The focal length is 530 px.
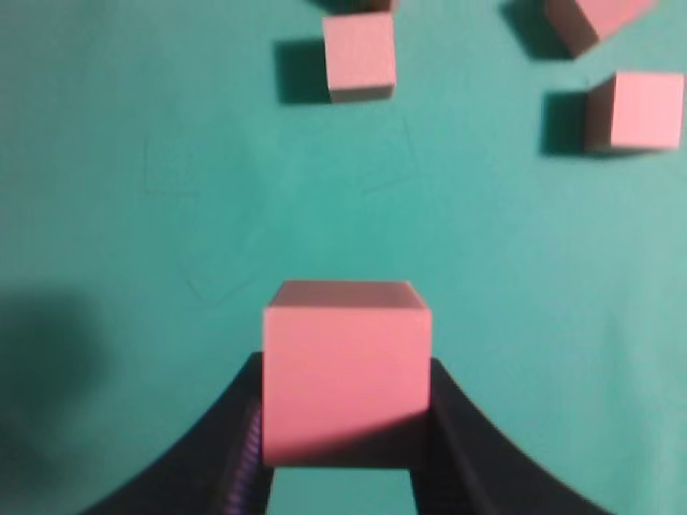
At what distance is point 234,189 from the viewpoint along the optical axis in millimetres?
263

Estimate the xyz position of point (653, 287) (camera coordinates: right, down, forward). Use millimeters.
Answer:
(152, 24, 263)

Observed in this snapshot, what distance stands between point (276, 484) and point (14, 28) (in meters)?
0.272

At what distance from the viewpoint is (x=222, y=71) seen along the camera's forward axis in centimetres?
26.1

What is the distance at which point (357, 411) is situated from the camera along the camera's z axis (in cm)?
9.5

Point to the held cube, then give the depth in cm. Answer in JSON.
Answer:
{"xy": [346, 369], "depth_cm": 9.5}

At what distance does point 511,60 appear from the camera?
0.259m

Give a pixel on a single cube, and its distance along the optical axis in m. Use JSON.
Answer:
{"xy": [359, 57], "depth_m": 0.231}

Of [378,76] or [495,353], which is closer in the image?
[378,76]

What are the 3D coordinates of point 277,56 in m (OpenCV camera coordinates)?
(-0.034, -0.090, 0.261)

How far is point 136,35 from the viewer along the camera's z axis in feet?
0.860

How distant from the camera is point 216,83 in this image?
0.261m

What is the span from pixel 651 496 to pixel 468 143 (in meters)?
0.199

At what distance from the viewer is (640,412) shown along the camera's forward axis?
264 millimetres

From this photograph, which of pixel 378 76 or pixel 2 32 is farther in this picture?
pixel 2 32

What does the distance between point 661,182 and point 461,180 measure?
0.322ft

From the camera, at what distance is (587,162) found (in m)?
0.260

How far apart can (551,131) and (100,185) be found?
22.4 cm
